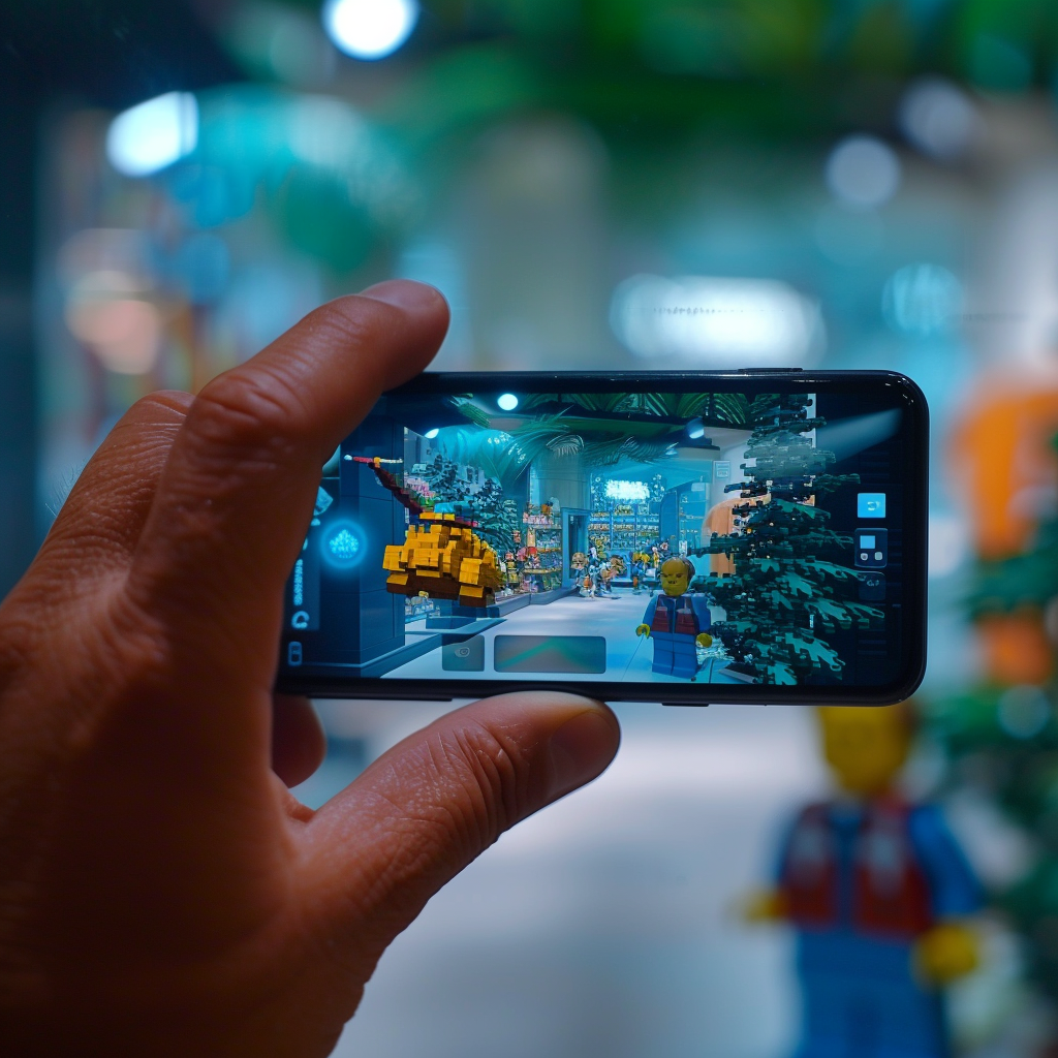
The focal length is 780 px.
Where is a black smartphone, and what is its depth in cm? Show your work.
Location: (622, 538)
Opposite edges: (300, 560), (924, 523)
Span in the image = sqrt((924 - 300)**2 + (560 - 523)**2) = 625 px
True span ~ 14.8 cm
Distance = focal length * true span / span in the image = 780 * 14.8 / 625 = 18.5 cm
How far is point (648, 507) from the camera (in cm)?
18.8
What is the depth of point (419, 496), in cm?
18.5
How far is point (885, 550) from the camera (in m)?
0.18
